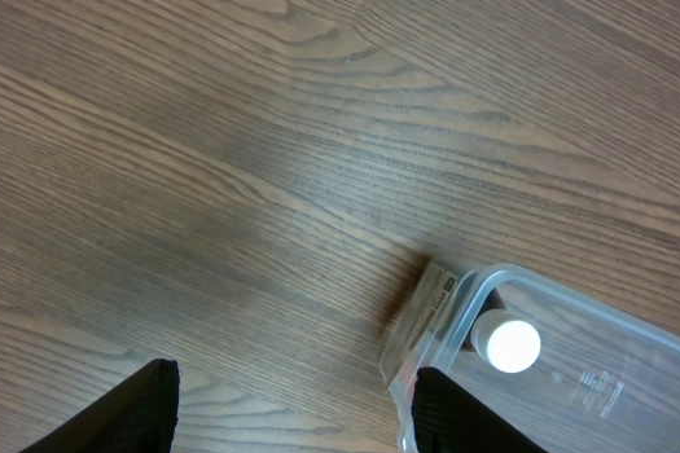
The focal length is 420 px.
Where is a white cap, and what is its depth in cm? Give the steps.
Pixel: (504, 335)
Edges: (491, 364), (520, 318)
Size in the image = sqrt((520 - 491)**2 + (364 - 318)**2) = 54 px
Real size ~ 2.9 cm
Distance from the camera = focal length * real size / size in the image = 420 * 2.9 / 54 = 22.6 cm
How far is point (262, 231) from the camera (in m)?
0.32
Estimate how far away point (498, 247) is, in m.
0.34
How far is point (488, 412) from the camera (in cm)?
7.1
